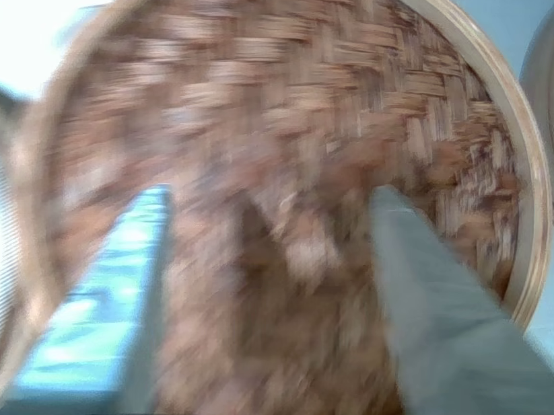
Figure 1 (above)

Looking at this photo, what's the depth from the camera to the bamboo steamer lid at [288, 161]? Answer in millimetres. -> 225
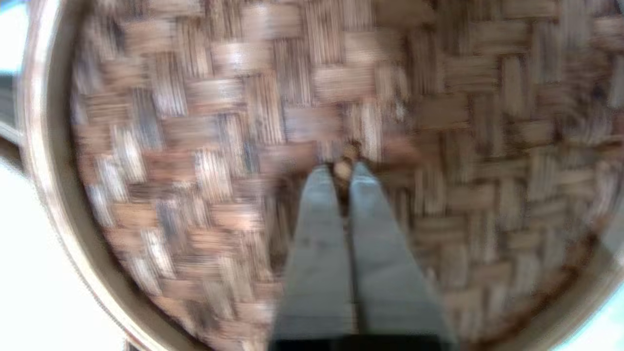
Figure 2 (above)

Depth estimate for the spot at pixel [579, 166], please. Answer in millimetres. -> 134
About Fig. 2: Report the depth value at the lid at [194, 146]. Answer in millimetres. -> 134
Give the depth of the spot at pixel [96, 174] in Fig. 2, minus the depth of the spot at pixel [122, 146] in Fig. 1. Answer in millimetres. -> -77
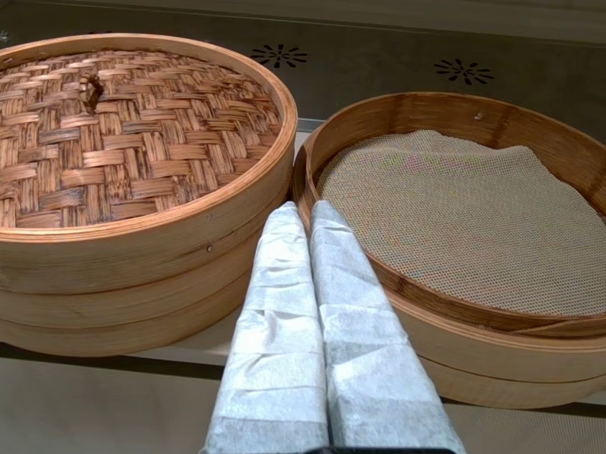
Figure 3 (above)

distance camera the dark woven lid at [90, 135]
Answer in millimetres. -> 291
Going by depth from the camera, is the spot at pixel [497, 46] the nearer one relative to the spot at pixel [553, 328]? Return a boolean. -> false
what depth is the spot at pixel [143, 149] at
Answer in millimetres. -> 286
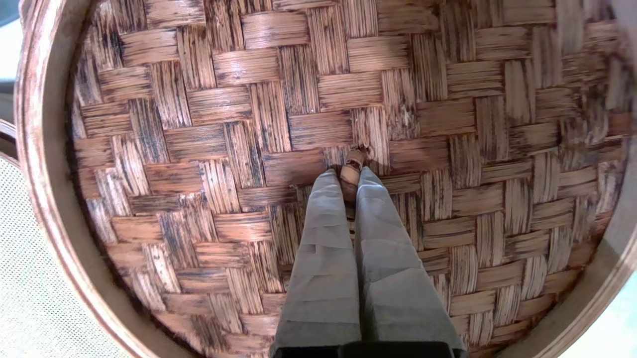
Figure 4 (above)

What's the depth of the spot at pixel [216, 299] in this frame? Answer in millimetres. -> 155
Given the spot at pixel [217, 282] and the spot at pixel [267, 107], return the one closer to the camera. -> spot at pixel [267, 107]
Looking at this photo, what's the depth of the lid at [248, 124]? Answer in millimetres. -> 131
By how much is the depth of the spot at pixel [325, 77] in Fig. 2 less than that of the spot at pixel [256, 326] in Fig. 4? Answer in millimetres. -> 37
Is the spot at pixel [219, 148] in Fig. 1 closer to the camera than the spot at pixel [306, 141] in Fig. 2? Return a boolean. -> false
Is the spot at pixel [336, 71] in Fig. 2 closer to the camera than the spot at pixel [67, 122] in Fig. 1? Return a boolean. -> true
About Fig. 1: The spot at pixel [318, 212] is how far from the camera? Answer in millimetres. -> 225
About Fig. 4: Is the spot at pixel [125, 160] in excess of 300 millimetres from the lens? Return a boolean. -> false
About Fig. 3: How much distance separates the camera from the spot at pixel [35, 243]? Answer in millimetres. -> 217
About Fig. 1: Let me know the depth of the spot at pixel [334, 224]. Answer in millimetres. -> 226
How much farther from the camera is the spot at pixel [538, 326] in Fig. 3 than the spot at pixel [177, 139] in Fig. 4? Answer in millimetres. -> 129
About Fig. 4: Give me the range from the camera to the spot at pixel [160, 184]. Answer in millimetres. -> 139
